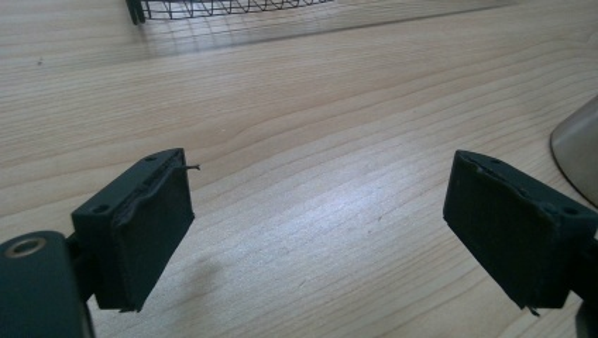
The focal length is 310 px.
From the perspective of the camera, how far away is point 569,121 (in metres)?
0.190

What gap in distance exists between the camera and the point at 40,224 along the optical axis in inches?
4.83
